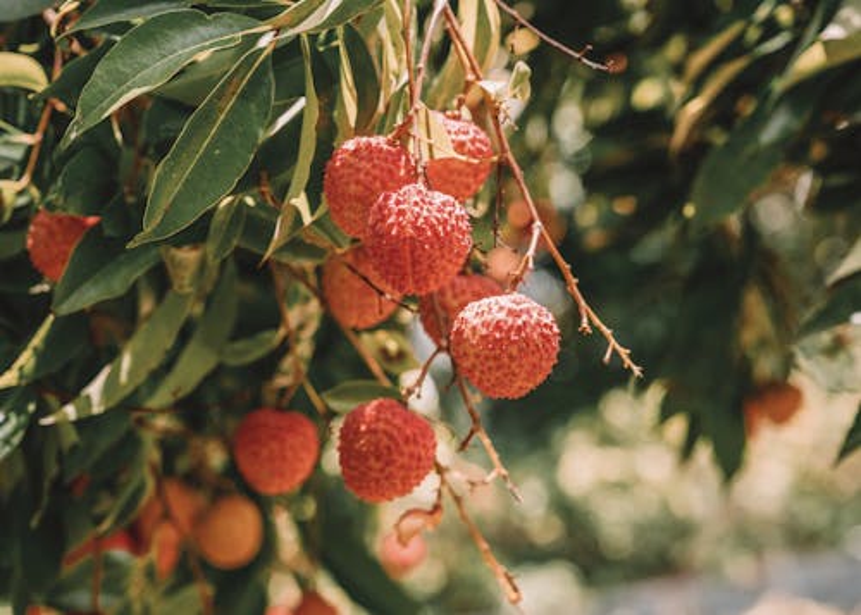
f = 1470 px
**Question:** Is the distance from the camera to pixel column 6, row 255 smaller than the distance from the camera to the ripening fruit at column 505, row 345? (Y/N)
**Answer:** N

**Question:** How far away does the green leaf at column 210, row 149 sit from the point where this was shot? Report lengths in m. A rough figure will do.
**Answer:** 0.42

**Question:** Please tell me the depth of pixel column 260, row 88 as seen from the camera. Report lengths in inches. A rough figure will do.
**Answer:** 17

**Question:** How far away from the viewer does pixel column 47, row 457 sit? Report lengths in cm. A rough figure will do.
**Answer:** 56

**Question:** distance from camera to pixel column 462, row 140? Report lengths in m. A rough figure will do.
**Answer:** 0.47

